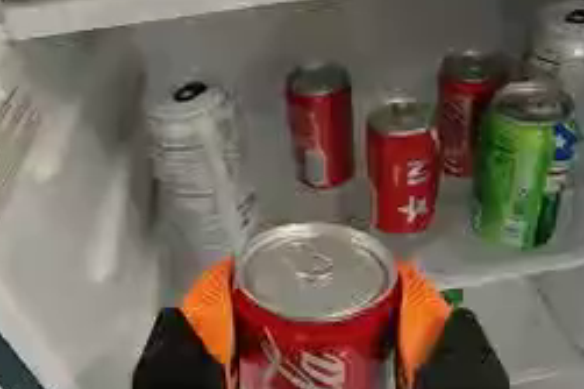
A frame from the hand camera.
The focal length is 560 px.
How much jaw opening does the red drink can located at (401, 136) require in cm? A rough figure will do. Don't use digits.
Five centimetres.
Please tell me the depth of the red drink can located at (401, 136) as seen from the camera. I need it in cm. A rough figure will do. Don't use digits.
Forty-one centimetres.
What's the span of the red drink can located at (401, 136) along its longest direction in cm? A rough figure will do. Don't use digits.
Eleven centimetres.
